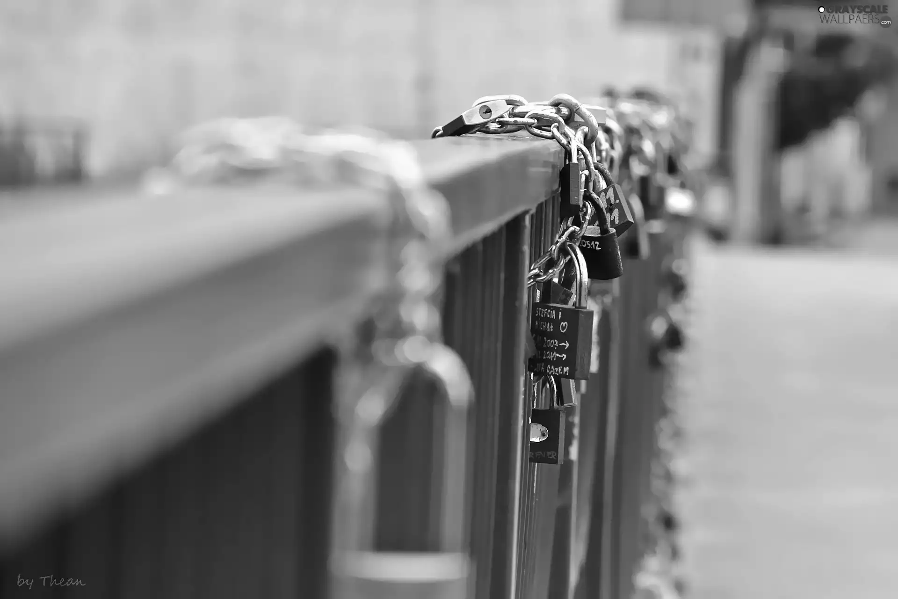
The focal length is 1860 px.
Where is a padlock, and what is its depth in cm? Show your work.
Pixel: (565, 330)
Opposite edges: (556, 375), (577, 249)
Size in the image = sqrt((577 - 556)^2 + (375 - 249)^2) = 128 px
True size ≈ 7.4 cm
Distance from the camera = focal length * true size / size in the image = 1860 * 7.4 / 128 = 107.5 cm
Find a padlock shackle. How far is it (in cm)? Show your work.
Pixel: (368, 450)
Opposite edges: (356, 551), (451, 349)
Size in the image = sqrt((451 - 356)^2 + (551 - 349)^2) = 223 px
True size ≈ 7.2 cm
Distance from the camera = focal length * true size / size in the image = 1860 * 7.2 / 223 = 60.1 cm
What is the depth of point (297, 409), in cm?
67.4
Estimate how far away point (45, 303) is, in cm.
47.0
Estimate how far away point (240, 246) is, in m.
0.532
